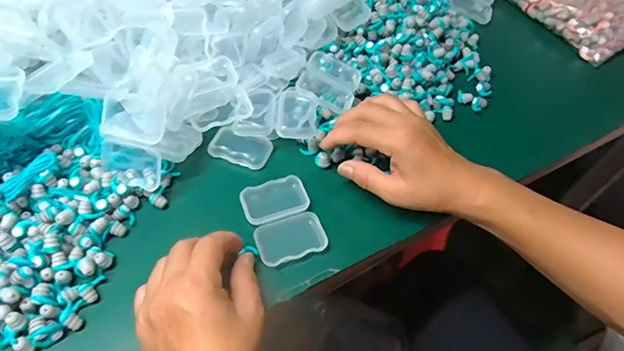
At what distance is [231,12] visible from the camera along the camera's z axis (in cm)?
43.4

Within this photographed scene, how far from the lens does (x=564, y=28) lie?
553 millimetres

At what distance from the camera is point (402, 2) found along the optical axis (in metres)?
0.492

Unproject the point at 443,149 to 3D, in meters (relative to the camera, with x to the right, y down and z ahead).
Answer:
(0.107, -0.021, 0.365)

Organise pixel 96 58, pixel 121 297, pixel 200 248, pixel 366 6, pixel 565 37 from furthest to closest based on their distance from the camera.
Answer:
pixel 565 37 > pixel 366 6 > pixel 96 58 > pixel 121 297 > pixel 200 248

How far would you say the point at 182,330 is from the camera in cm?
28.0

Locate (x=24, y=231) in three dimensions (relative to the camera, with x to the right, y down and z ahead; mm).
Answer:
(-221, 43, 344)

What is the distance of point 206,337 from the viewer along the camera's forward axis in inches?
10.79

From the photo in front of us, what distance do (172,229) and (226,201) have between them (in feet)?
0.177

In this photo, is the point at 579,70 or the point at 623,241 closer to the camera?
the point at 623,241

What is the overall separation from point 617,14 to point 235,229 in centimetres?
53.0

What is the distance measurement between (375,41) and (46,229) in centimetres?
36.2

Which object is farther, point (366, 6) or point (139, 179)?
point (366, 6)

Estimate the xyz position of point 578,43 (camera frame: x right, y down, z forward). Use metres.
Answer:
(0.323, -0.160, 0.544)

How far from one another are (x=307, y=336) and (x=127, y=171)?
1.668 ft

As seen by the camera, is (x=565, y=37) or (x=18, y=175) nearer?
(x=18, y=175)

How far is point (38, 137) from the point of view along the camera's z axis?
390 mm

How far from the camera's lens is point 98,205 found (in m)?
0.360

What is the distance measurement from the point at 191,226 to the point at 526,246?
0.282 metres

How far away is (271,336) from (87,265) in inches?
19.51

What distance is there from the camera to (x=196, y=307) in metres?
0.280

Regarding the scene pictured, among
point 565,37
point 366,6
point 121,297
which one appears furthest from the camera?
point 565,37

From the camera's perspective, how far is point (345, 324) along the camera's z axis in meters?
0.792
